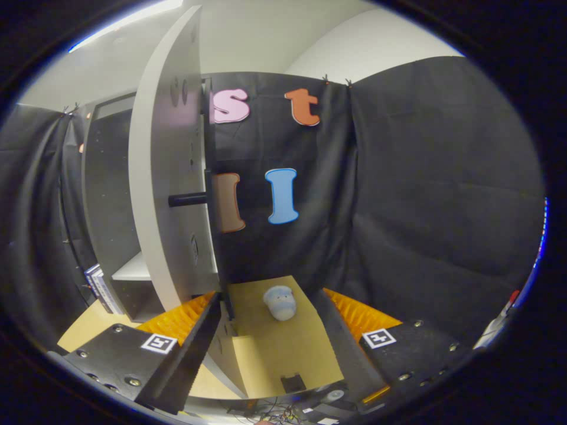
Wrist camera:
Input: Am I right that point (110, 282) is closer to the camera than point (135, 245), or not? (yes/no)
Output: Yes.
Input: For my depth test, please say which of point (172, 343) and point (158, 302) is the farther object.
Output: Point (158, 302).
Input: What distance is there between point (389, 124) and point (346, 313), in centimeters?
Output: 87 cm.
Input: From where this photo was taken, how far away is point (389, 124), in centimeters?
Output: 66 cm.
Input: depth from camera for point (356, 336)
[centimeters]
Output: 8 cm.
